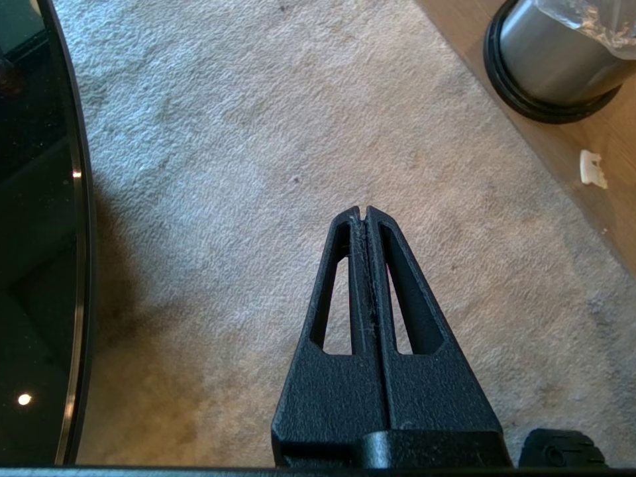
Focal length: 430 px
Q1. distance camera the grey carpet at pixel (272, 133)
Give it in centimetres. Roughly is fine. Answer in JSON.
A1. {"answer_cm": 68}

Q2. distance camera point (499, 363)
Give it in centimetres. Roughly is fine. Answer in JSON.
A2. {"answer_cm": 64}

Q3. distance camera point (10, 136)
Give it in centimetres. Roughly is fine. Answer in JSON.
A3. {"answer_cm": 22}

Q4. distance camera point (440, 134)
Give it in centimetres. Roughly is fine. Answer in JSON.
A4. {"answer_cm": 68}

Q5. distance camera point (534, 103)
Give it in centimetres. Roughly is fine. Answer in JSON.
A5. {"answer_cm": 66}

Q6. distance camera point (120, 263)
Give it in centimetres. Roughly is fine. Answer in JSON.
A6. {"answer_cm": 65}

